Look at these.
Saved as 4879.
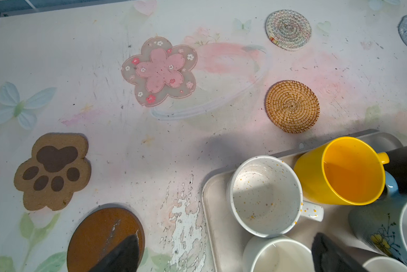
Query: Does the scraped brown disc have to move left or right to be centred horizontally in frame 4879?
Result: right
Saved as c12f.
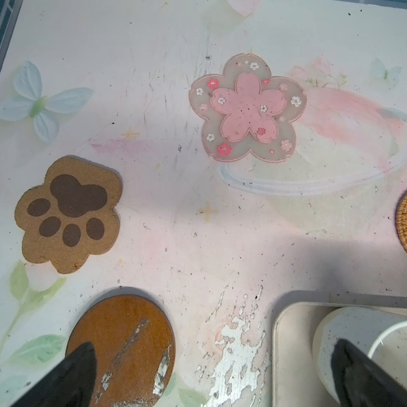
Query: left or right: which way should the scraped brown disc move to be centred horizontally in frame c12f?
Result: right
